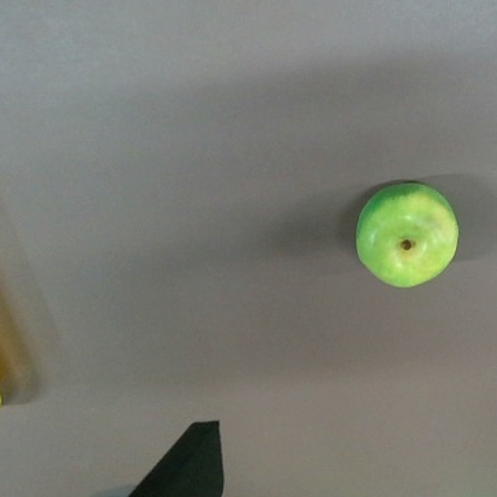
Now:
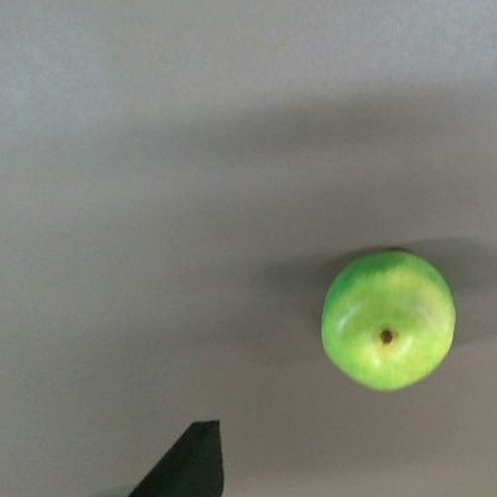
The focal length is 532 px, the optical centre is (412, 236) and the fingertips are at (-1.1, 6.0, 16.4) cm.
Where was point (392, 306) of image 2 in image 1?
[411, 221]
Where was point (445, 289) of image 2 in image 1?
[451, 211]
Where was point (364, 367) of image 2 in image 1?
[389, 268]
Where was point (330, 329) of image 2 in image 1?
[364, 238]
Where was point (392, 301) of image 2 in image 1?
[411, 218]
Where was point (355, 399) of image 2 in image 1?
[376, 303]
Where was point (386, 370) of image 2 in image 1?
[406, 270]
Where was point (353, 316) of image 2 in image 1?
[382, 229]
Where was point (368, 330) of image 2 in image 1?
[393, 239]
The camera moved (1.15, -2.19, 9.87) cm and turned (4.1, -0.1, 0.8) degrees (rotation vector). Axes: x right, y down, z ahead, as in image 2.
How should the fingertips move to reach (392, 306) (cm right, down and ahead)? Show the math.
Match in image 1: (411, 221)
Lens distortion: small
Corrected for the turn = (411, 221) rotated by (-4.1, 0.1, -0.8) degrees = (412, 259)
Disparity in y = 259 − 306 = -47 px
Pixels from centre = 259 − 236 = 23 px
Depth = (focal length × move down − pixels from centre × move ahead) ÷ disparity = (532 × (-2.19) − 23 × 9.87) ÷ (-47) = (-1165.08 − 227.01) ÷ (-47) = -1392.09 ÷ (-47) = 29.6 cm
Right of the camera = (x − centre x) × depth ÷ focal length = (392 − 412) × 29.6 ÷ 532 = -1.1 cm
Down from the camera = (y − centre y) × depth ÷ focal length = (306 − 236) × 29.6 ÷ 532 = 3.9 cm
Offset = (right, down, depth) − fingertips = (-1.1, 3.9, 29.6) − (-1.1, 6.0, 16.4) = (0.0, -2.1, 13.2) cm
If I closed now, would that point be between the fingertips? no
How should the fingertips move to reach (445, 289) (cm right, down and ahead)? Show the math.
Match in image 1: (451, 211)
Lens distortion: small
Corrected for the turn = (451, 211) rotated by (-4.1, 0.1, -0.8) degrees = (452, 249)
Disparity in y = 249 − 289 = -40 px
Pixels from centre = 249 − 236 = 13 px
Depth = (focal length × move down − pixels from centre × move ahead) ÷ disparity = (532 × (-2.19) − 13 × 9.87) ÷ (-40) = (-1165.08 − 128.31) ÷ (-40) = -1293.39 ÷ (-40) = 32.3 cm
Right of the camera = (x − centre x) × depth ÷ focal length = (445 − 412) × 32.3 ÷ 532 = 2.0 cm
Down from the camera = (y − centre y) × depth ÷ focal length = (289 − 236) × 32.3 ÷ 532 = 3.2 cm
Offset = (right, down, depth) − fingertips = (2.0, 3.2, 32.3) − (-1.1, 6.0, 16.4) = (3.1, -2.8, 15.9) cm
If I closed now, would that point be between the fingertips? no
